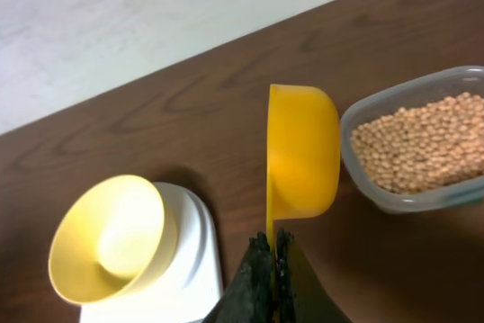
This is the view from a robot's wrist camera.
- Need the closer of the white scale and the yellow scoop at x=302, y=113 to the camera.
- It's the yellow scoop.
- How long is the yellow scoop at x=302, y=113, measured along its longest visible side in mm?
- Best guess, 49 millimeters.
- If I drew a straight line from the white scale at x=178, y=300 to the yellow scoop at x=302, y=113, how long would it be in mm?
- roughly 243 millimeters
- What is the depth value of the pale yellow bowl at x=112, y=248 in mm?
- Estimated at 299 millimeters.
